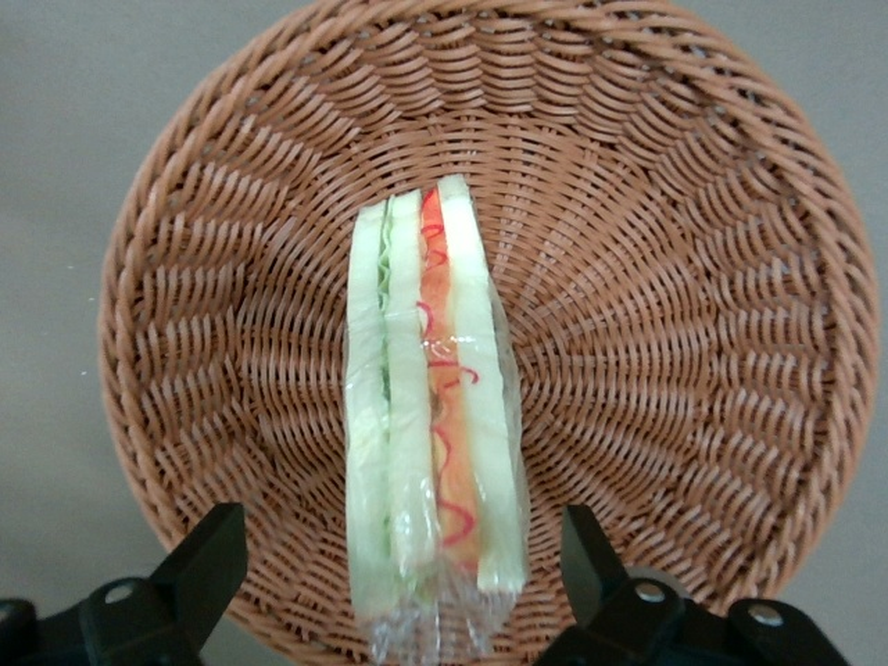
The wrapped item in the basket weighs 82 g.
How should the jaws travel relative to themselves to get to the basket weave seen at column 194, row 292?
left by 0.093 meters, up by 0.062 meters and forward by 0.072 meters
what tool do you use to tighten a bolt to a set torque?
A torque wrench
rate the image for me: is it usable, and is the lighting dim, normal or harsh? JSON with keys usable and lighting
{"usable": true, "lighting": "normal"}
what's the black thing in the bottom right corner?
It's one of the gripper's fingers, with silver screws in it.
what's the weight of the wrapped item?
82 g
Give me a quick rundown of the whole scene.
A round brown wicker basket sits on a plain grey surface, with a sandwich in clear plastic wrap lying inside it. Two black gripper fingers come in from the bottom corners, one on either side of the sandwich's lower end.
